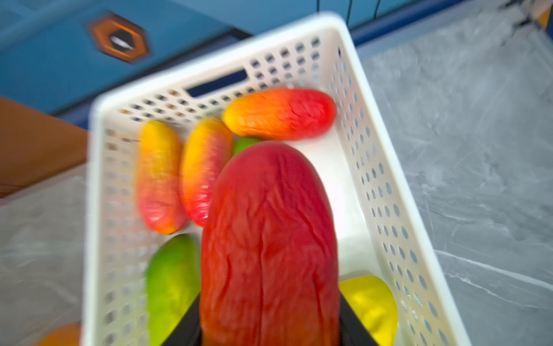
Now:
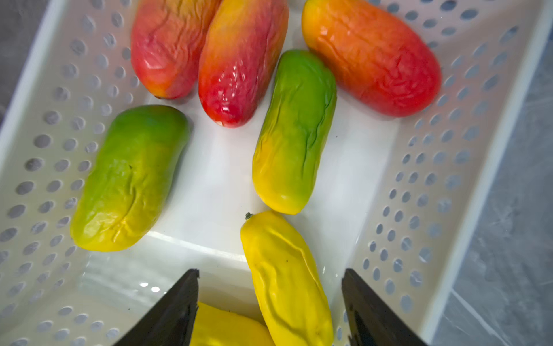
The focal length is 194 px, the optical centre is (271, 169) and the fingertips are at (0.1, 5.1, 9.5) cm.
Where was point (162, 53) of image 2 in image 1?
[159, 205]
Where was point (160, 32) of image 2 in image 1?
[152, 195]
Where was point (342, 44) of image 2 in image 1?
[257, 123]
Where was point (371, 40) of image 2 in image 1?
[270, 111]
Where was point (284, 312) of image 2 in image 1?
out of view
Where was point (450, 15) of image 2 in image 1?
[307, 62]
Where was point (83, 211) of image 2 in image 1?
out of view
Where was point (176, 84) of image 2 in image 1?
[177, 217]
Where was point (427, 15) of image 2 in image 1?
[295, 70]
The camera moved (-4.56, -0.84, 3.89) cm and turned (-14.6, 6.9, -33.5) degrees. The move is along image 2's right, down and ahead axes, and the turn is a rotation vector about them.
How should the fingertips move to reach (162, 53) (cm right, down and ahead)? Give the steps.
Match in image 1: (159, 205)
Lens distortion: small
Corrected for the turn = (159, 205) rotated by (14.6, -6.9, 33.5) degrees = (136, 76)
Shift in x = 136 - 162 = -26 px
Pixels from centre = 136 - 271 = -135 px
Depth = (focal length · move right - pixels from centre · move ahead) / shift = (194 · (-4.56) - (-135) · 3.89) / (-26) = (-884.64 - (-525.15)) / (-26) = -359.49 / (-26) = 13.8 cm
Right of the camera ≈ -7.7 cm
Down from the camera ≈ -7.7 cm
From the fingertips = (right, down, depth) - fingertips = (-7.7, -7.7, 13.8) - (0.1, 5.1, 9.5) = (-7.8, -12.8, 4.3) cm
Between the fingers? no
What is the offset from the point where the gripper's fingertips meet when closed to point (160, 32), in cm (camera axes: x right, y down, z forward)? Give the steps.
Match in image 1: (152, 195)
Lens distortion: small, but non-square pixels can throw off triangulation
Depth by eye ≈ 13.8 cm
Right of the camera ≈ -7.9 cm
Down from the camera ≈ -9.1 cm
From the fingertips = (right, down, depth) - fingertips = (-7.9, -9.1, 13.8) - (0.1, 5.1, 9.5) = (-8.0, -14.2, 4.3) cm
Between the fingers? no
